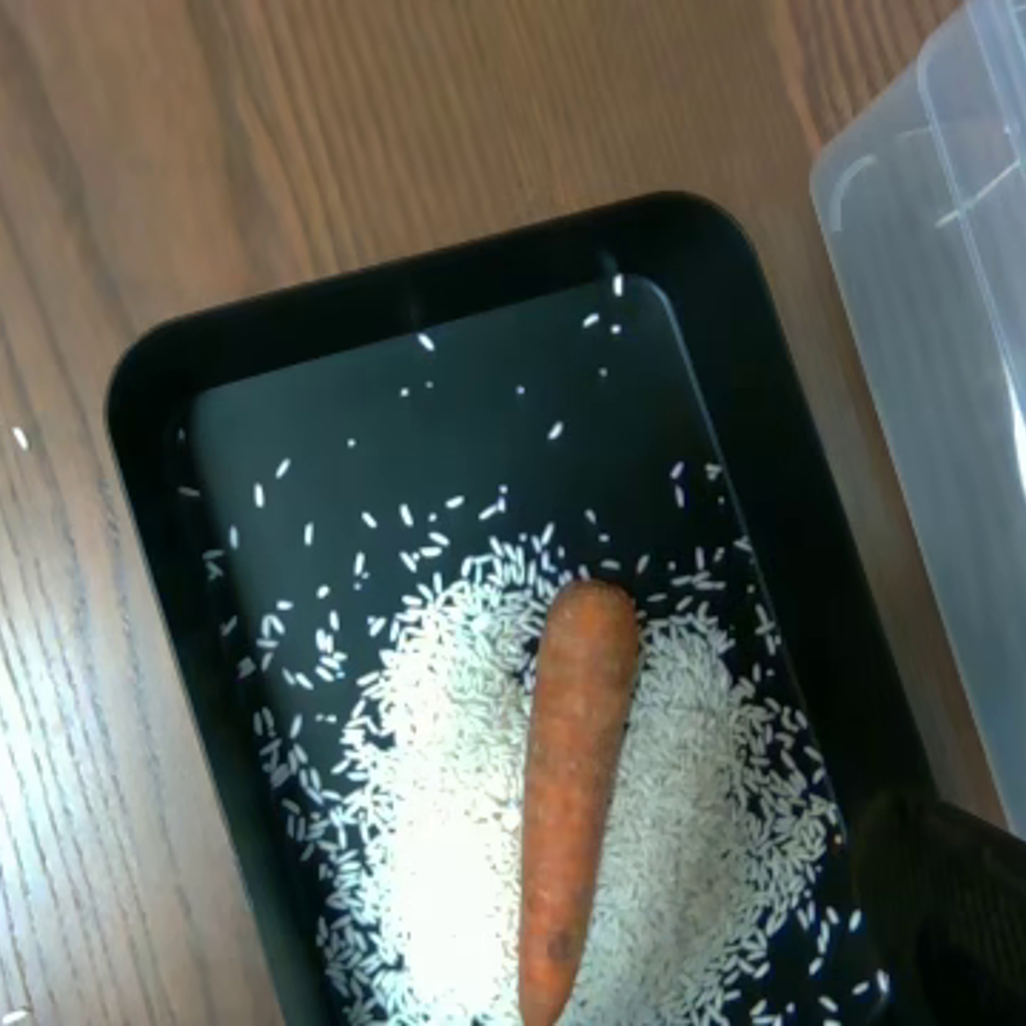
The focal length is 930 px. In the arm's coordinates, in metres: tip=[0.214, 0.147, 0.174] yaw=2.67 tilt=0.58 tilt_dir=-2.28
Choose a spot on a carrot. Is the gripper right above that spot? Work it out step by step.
Carrot: at (591, 628)
Going straight down, the gripper lands at: (316, 694)
Offset right in the picture ≈ 0.075 m
Offset up in the picture ≈ 0.020 m
Picture right, in the arm's axes = (cos(yaw), sin(yaw)) = (cos(2.67), sin(2.67)) = (-0.891, 0.454)
Picture up, in the arm's axes = (-sin(yaw), cos(yaw)) = (-0.454, -0.891)
Move = offset right · picture right + offset up · picture up = 0.075 · (-0.891, 0.454) + 0.020 · (-0.454, -0.891) = (-0.076, 0.016) m
Goal = tip + move = (0.214, 0.147) + (-0.076, 0.016) = (0.138, 0.163) m
Length of the move = √((-0.076)² + 0.016²) = 0.078 m
Lined up (within 0.02 m)? 0.078 ≥ 0.02, so no
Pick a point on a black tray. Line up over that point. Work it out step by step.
Black tray: at (292, 371)
Going straight down, the gripper lands at: (316, 694)
Offset right in the picture ≈ -0.009 m
Offset up in the picture ≈ 0.097 m
Picture right, in the arm's axes = (cos(yaw), sin(yaw)) = (cos(2.67), sin(2.67)) = (-0.891, 0.454)
Picture up, in the arm's axes = (-sin(yaw), cos(yaw)) = (-0.454, -0.891)
Move = offset right · picture right + offset up · picture up = -0.009 · (-0.891, 0.454) + 0.097 · (-0.454, -0.891) = (-0.036, -0.091) m
Goal = tip + move = (0.214, 0.147) + (-0.036, -0.091) = (0.178, 0.056) m
Length of the move = √((-0.036)² + (-0.091)²) = 0.098 m
Lined up already (within 0.02 m)? 0.098 ≥ 0.02, so no
